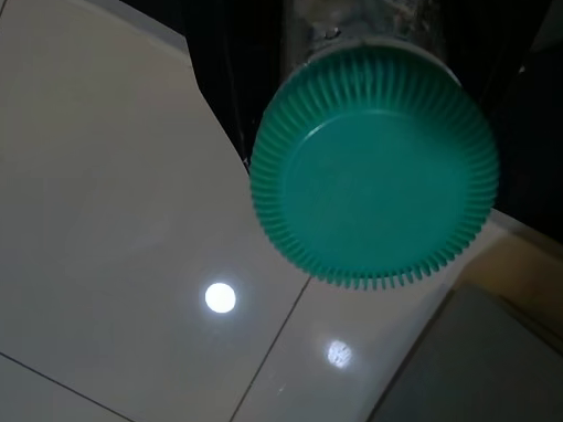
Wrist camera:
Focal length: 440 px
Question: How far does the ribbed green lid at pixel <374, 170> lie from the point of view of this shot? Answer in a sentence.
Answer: It's 2.4 inches away.

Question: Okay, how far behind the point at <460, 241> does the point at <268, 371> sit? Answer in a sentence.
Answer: My estimate is 22.6 inches.

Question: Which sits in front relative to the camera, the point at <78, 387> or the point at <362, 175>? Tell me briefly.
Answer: The point at <362, 175>, I think.

